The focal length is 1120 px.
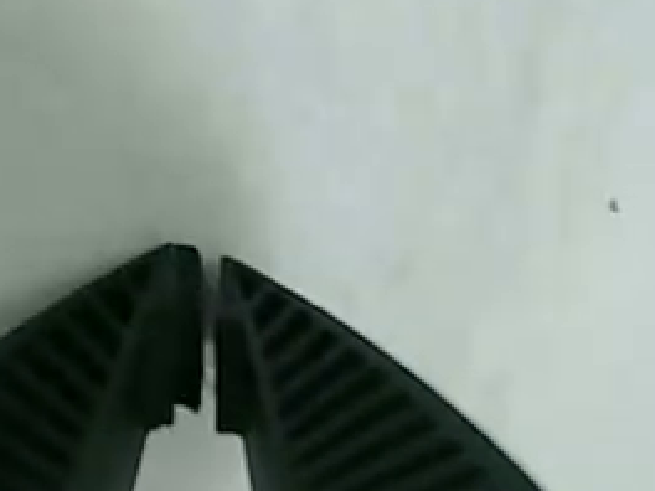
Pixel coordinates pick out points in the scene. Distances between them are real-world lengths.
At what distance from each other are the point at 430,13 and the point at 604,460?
0.06 metres

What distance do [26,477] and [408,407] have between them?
0.112ft

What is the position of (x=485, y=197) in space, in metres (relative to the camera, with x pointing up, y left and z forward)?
(0.005, -0.017, 0.124)

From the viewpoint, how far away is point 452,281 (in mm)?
126

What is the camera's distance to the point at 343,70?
0.12 metres

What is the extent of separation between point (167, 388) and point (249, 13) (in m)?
0.04

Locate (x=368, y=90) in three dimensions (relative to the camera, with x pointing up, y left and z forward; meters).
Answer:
(0.016, -0.004, 0.118)

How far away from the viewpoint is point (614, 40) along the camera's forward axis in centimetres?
12.1

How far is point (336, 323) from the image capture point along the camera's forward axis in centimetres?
11.5

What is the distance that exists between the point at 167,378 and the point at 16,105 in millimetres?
32

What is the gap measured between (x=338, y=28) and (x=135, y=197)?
1.10 inches

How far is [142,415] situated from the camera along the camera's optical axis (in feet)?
0.37

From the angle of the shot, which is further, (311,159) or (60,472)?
(311,159)

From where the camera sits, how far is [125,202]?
11.8 cm

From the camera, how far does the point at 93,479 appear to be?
0.327ft

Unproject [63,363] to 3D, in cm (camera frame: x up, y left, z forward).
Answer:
(-1.1, 2.5, 10.7)

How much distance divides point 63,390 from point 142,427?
12 millimetres

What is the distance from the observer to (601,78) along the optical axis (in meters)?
0.12

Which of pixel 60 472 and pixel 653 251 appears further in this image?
pixel 653 251

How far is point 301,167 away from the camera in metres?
0.12
